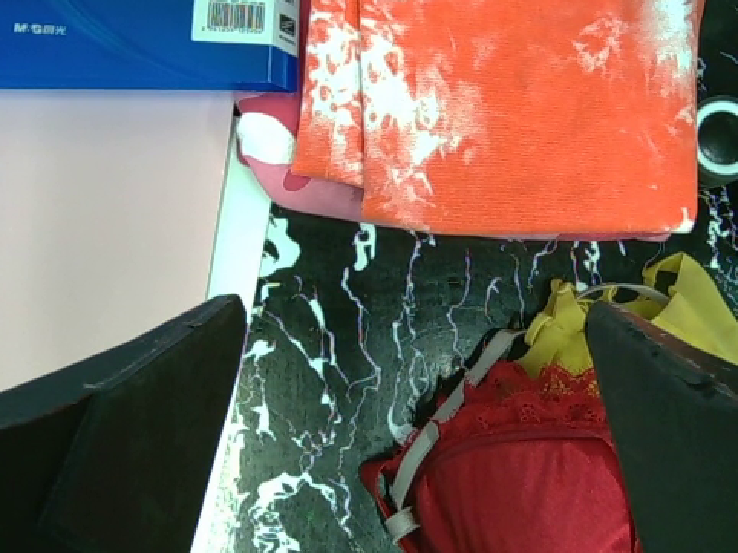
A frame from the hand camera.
Question: In the direction the gripper is pointing, how far off is the orange garment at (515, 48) (cm)?
Answer: 22

Question: Along the viewing direction, how far away is the red bra (cm)?
Answer: 27

Question: State whether the orange garment appears left or right of the gripper.
Answer: right

